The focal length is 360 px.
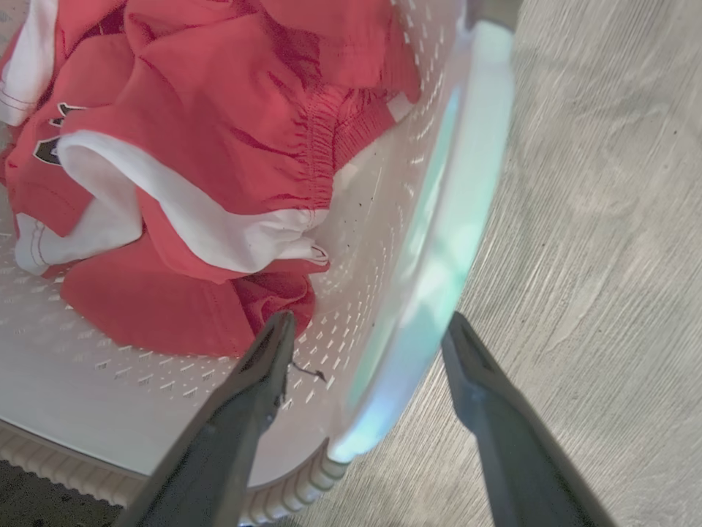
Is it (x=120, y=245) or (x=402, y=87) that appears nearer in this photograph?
(x=402, y=87)

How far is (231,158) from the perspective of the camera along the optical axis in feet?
0.556

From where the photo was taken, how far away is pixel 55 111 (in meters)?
0.174

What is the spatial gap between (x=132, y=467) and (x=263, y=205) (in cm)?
12.3

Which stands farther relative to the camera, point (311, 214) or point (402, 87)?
point (311, 214)

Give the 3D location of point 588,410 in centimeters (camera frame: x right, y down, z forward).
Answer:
(16.6, 10.3, 24.5)

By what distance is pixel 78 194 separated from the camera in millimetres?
192

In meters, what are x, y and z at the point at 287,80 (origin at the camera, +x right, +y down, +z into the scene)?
(-0.030, -0.086, 0.168)

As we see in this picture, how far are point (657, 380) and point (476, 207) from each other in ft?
0.848

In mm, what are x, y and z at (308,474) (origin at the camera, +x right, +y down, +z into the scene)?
(-13, 66, 112)

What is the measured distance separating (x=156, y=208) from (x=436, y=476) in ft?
0.916

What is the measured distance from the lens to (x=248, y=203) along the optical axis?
0.574 feet

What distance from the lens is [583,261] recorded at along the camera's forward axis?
8.66 inches

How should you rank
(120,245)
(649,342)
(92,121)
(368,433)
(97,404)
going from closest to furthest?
(368,433) → (92,121) → (97,404) → (120,245) → (649,342)

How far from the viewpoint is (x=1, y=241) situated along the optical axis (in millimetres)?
212

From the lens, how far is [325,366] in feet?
0.609

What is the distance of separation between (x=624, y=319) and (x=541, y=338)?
53 mm

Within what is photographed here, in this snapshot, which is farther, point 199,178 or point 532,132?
point 532,132

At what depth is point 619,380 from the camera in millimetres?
235

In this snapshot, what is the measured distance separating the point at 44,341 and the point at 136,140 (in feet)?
0.405

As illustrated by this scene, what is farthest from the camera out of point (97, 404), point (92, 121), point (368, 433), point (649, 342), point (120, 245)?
point (649, 342)

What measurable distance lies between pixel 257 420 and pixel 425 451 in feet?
0.810

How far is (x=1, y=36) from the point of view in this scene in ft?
0.646
